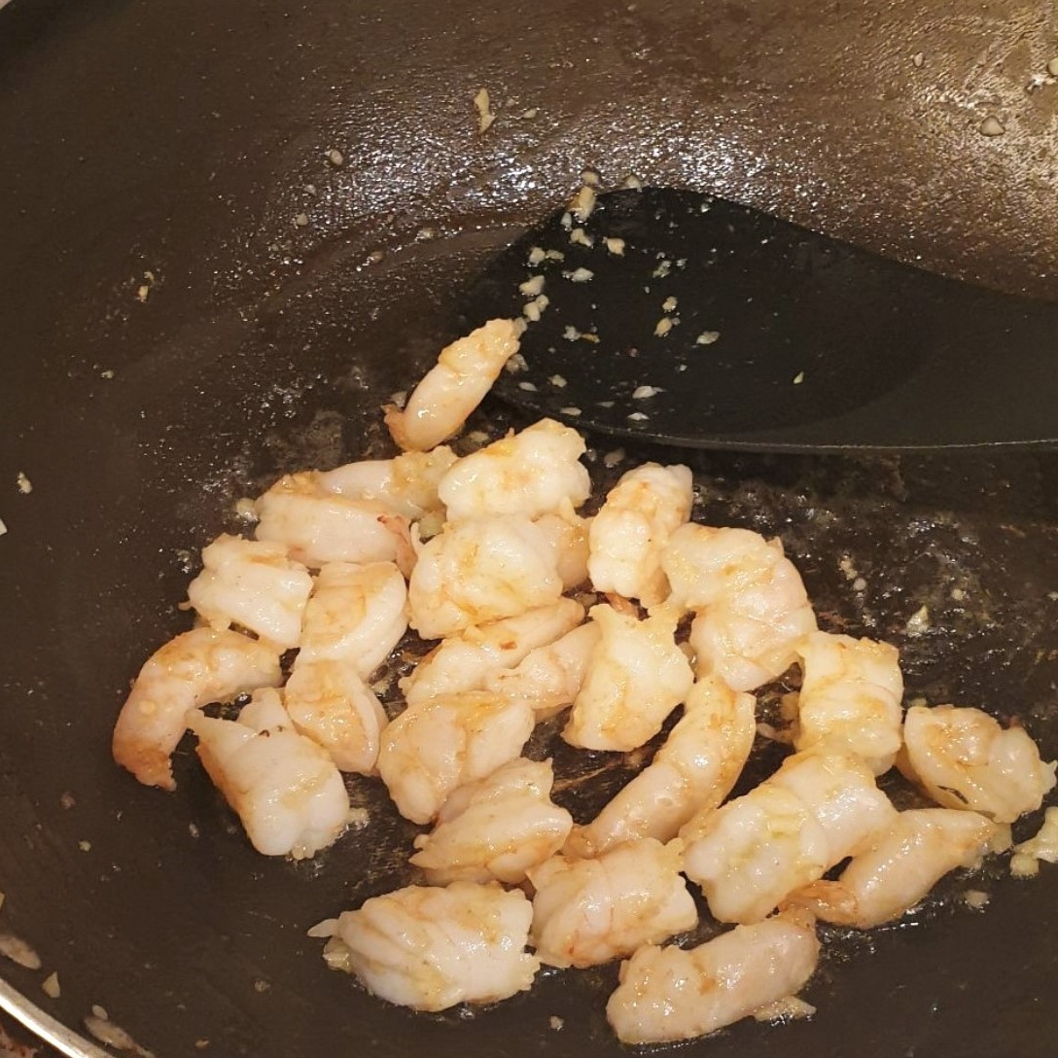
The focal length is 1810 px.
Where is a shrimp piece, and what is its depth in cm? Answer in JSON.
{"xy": [902, 865], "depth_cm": 36.4}
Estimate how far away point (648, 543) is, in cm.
39.4
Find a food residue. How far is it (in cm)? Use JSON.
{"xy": [1056, 839], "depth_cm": 38.1}
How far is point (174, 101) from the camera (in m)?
0.416
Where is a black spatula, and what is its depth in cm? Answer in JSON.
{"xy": [793, 337], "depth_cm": 43.2}
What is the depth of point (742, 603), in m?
0.386
